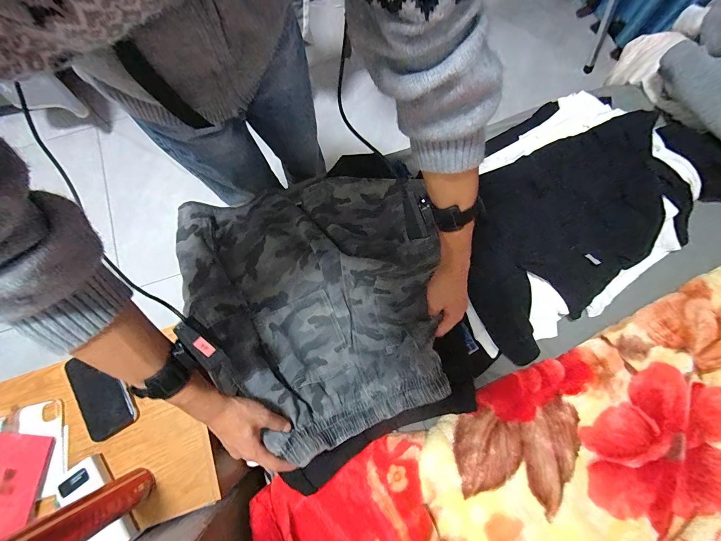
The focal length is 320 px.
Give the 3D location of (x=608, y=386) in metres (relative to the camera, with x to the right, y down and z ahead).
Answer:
(0.498, 0.234, 0.637)

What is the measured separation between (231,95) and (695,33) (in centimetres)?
111.5

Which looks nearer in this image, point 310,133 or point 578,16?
point 310,133

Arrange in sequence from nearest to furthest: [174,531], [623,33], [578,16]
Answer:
1. [174,531]
2. [623,33]
3. [578,16]

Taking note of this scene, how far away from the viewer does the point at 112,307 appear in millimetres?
326

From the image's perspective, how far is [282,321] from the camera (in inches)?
24.13

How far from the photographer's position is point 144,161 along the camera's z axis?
1.443 metres

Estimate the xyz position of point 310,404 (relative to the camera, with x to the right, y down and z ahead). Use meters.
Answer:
(-0.087, 0.229, 0.540)

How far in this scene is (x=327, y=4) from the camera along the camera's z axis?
61.80 inches

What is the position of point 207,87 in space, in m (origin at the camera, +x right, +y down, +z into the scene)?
(-0.232, -0.277, 0.478)

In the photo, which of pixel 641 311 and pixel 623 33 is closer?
pixel 641 311

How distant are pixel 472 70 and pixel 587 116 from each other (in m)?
0.720

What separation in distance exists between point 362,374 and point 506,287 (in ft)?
1.180

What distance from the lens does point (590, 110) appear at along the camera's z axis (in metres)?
0.779

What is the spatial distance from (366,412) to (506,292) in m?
0.385

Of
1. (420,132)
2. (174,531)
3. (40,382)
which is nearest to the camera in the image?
(420,132)

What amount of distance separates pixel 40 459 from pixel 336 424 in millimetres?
503

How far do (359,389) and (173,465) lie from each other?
0.337 meters

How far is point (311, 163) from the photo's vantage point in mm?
850

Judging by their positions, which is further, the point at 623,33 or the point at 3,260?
the point at 623,33

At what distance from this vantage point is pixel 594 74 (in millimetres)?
1409

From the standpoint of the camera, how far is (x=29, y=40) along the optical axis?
240 millimetres

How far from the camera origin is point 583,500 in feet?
1.977
